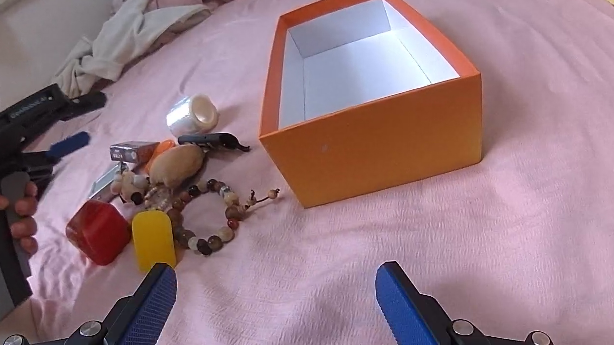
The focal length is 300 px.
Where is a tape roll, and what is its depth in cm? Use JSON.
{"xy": [193, 114], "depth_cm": 31.2}
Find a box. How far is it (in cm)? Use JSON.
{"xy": [350, 117], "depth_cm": 14.7}
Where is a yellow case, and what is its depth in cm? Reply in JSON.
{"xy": [152, 232], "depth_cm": 20.4}
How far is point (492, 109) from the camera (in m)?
0.178
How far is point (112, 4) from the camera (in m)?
1.078
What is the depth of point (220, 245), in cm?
20.7
